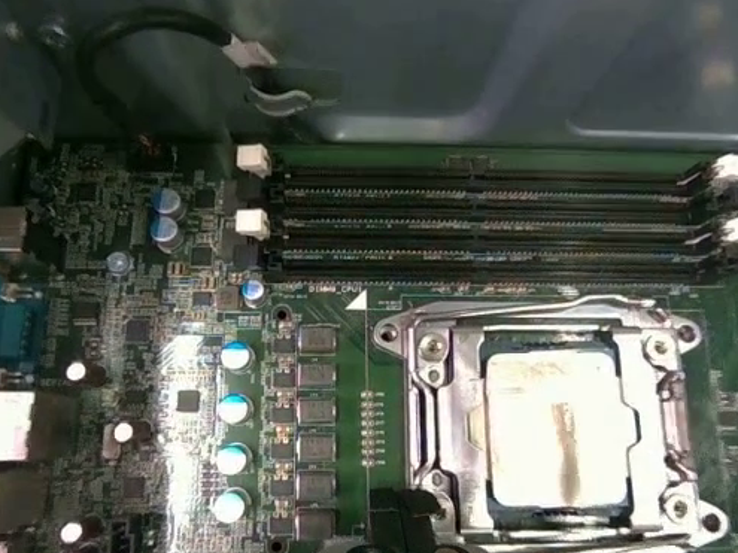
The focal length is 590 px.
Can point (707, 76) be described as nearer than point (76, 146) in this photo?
Yes

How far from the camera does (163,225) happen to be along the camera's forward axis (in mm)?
175

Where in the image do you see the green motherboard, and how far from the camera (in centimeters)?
(157, 358), 17.3 centimeters

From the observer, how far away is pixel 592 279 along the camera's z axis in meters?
0.187

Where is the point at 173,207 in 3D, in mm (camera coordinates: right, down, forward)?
(-58, -20, 176)

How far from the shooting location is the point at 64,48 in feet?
0.466

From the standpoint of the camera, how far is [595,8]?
13.7cm

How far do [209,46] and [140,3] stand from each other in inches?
0.76

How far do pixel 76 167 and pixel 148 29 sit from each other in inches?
2.77

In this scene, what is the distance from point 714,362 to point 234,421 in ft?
0.484

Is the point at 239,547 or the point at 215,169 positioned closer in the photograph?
the point at 239,547

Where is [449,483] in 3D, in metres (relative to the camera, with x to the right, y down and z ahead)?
(0.023, 0.059, 0.167)

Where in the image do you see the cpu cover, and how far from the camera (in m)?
(676, 418), 0.174 m

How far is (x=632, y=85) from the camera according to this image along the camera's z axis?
0.168m

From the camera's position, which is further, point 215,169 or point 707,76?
point 215,169

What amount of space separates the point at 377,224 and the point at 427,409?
0.193ft

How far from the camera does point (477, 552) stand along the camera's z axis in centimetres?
12.0

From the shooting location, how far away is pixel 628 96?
0.568 feet

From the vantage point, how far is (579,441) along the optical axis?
0.168 metres
